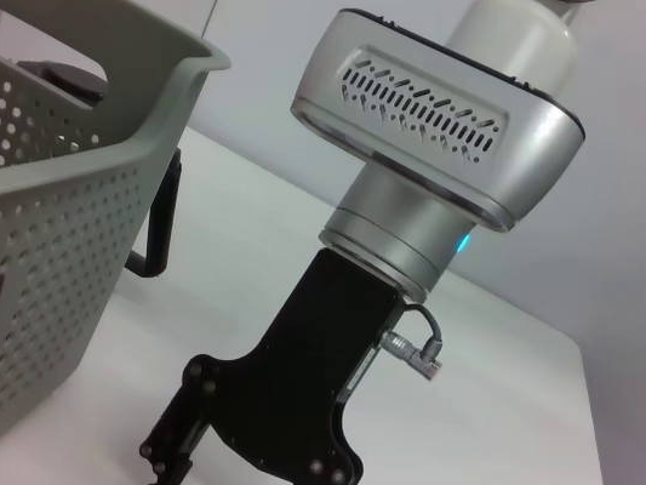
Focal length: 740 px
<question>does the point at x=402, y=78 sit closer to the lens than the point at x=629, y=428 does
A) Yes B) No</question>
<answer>A</answer>
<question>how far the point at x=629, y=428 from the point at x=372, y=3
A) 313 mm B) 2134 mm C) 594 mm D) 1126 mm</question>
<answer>C</answer>
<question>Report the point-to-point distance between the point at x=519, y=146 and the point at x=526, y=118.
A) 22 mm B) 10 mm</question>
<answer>B</answer>
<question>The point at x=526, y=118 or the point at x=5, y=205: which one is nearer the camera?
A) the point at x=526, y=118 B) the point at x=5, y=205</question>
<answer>B</answer>
